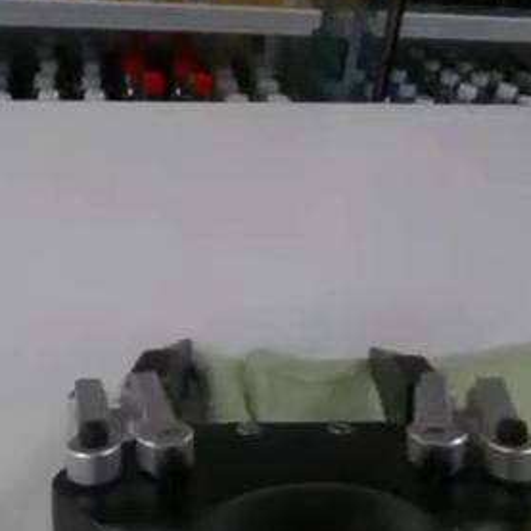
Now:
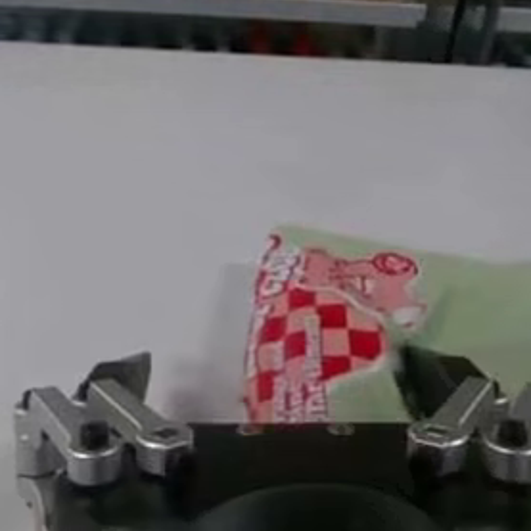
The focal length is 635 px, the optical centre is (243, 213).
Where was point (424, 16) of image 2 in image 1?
[320, 23]
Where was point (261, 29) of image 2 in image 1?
[136, 39]
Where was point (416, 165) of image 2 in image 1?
[351, 301]
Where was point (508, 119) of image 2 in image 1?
[460, 196]
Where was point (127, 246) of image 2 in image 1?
out of view
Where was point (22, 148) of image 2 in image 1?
out of view
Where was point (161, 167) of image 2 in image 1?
out of view
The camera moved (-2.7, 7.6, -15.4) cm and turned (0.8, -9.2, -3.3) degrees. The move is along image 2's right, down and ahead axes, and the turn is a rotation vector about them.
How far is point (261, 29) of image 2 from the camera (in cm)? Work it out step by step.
Match in image 1: (136, 39)
Lens distortion: small
Corrected for the turn = (136, 39) rotated by (-0.8, 9.2, 3.3) degrees = (249, 48)
Shift in y = 48 - 29 = 19 px
Pixels from centre = 48 - 213 = -165 px
Depth = (focal length * move down - pixels from centre * move ahead) / shift = (635 * 7.6 - (-165) * (-15.4)) / 19 = (4826 - 2541) / 19 = 2285 / 19 = 120.3 cm
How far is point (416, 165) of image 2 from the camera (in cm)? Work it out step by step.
Match in image 1: (351, 301)
Lens distortion: small
Corrected for the turn = (351, 301) rotated by (-0.8, 9.2, 3.3) degrees = (454, 323)
Shift in y = 323 - 165 = 158 px
Pixels from centre = 323 - 213 = 110 px
Depth = (focal length * move down - pixels from centre * move ahead) / shift = (635 * 7.6 - 110 * (-15.4)) / 158 = (4826 - (-1694)) / 158 = 6520 / 158 = 41.3 cm
